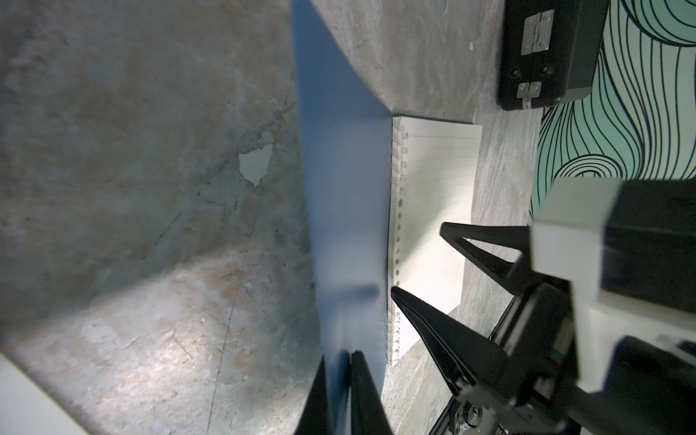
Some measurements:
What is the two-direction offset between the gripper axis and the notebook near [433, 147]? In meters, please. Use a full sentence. The alignment correction needed for the notebook near [433, 147] in the gripper's own frame is 0.08 m to the right and 0.04 m up.
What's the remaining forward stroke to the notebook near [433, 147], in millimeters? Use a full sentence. In the pointing direction, the distance still to close between the jaws and the notebook near [433, 147] is 159 mm.
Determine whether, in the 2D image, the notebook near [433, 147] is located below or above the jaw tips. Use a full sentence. In the 2D image, the notebook near [433, 147] is above the jaw tips.
